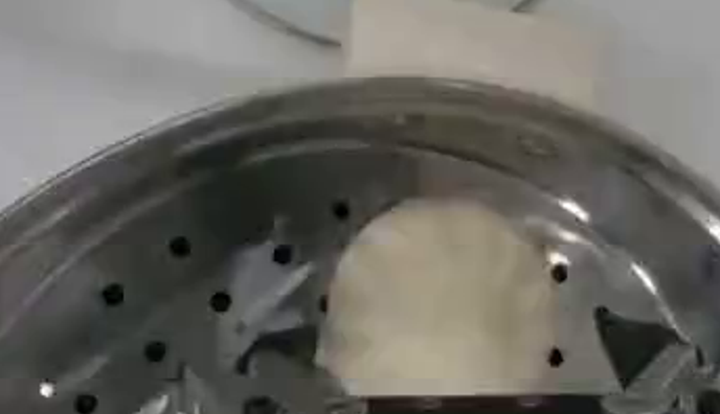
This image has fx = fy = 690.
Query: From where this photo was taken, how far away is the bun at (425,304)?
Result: It's about 18.4 centimetres away.
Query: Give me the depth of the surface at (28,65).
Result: Close to 37.5 centimetres.
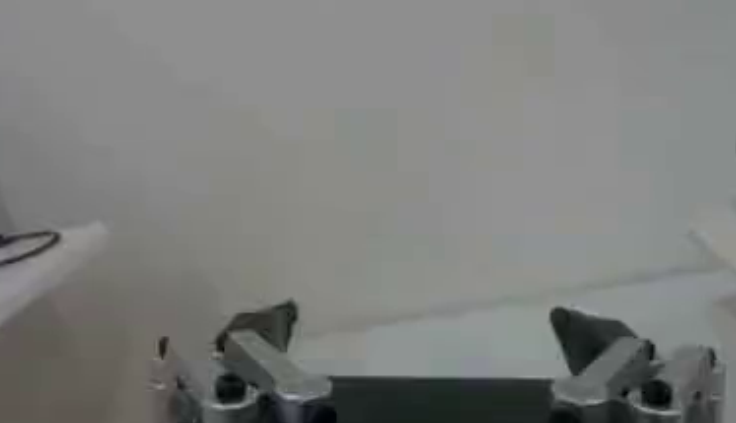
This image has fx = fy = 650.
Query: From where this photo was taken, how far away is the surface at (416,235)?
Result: It's about 72.8 centimetres away.
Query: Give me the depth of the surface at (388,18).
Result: Close to 65.0 centimetres.
